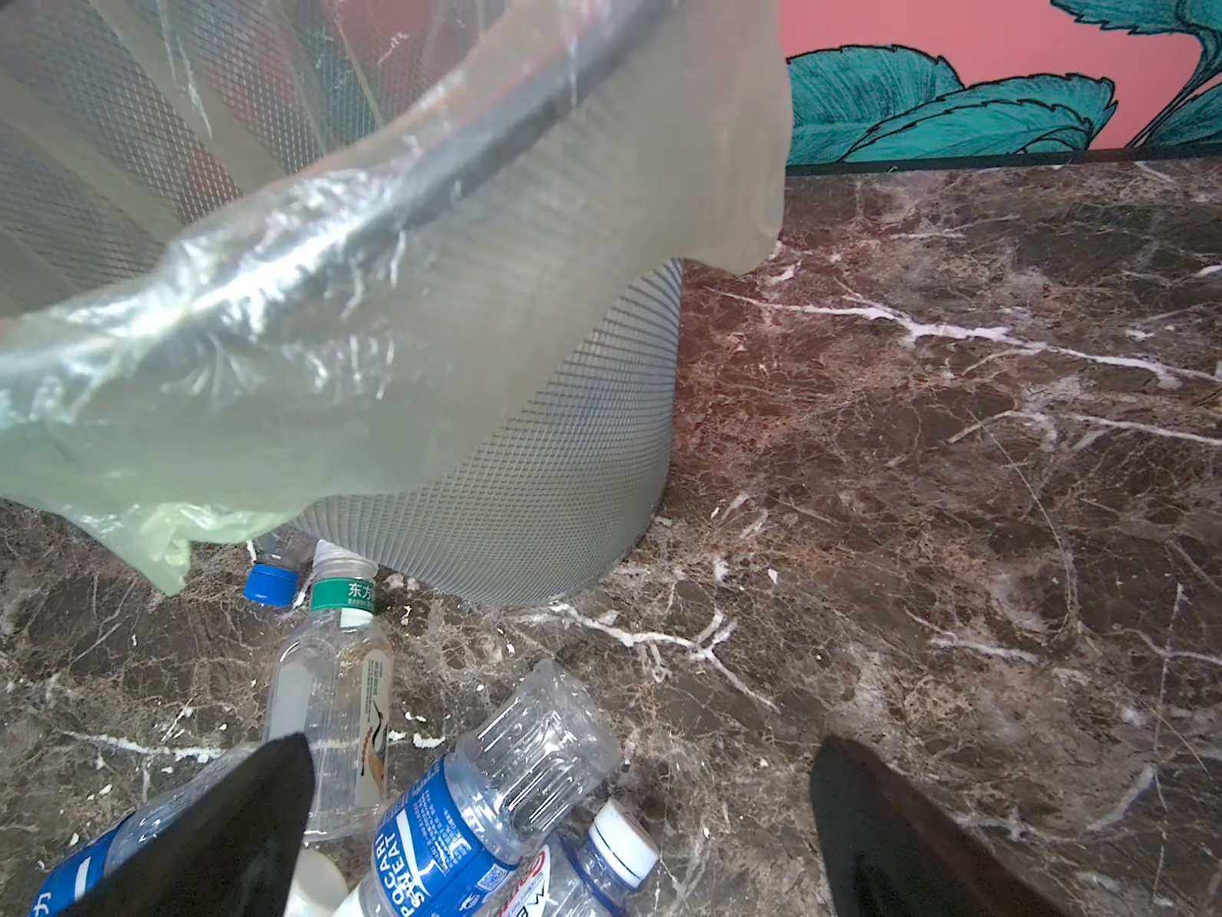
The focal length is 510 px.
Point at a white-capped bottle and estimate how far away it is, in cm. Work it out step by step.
Position in the image: (337, 663)
Edges: (270, 688), (390, 695)
Apparent size = √((390 − 270)² + (695 − 688)²) = 120 px
Actual size ≈ 6.7 cm
Distance = focal length × actual size ÷ apparent size = 510 × 6.7 ÷ 120 = 28.5 cm
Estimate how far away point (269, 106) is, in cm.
25.1
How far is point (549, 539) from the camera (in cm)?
24.7
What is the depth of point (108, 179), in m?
0.214
